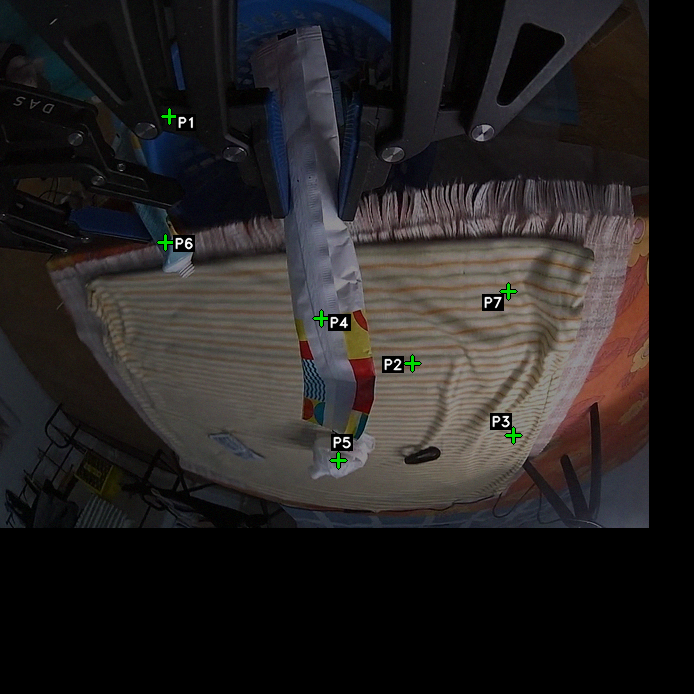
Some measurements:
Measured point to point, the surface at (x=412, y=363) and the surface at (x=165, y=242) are 7.6 in apart.
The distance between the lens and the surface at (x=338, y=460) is 10.1 in.
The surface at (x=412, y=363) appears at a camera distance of 8.5 in.
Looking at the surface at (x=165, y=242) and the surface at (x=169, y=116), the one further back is the surface at (x=165, y=242).
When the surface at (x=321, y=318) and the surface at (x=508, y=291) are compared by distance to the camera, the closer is the surface at (x=321, y=318).
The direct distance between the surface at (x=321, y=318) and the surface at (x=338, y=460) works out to 8.8 in.
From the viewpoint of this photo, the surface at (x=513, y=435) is 9.6 in away.
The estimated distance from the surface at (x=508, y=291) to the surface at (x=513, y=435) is 8.2 in.
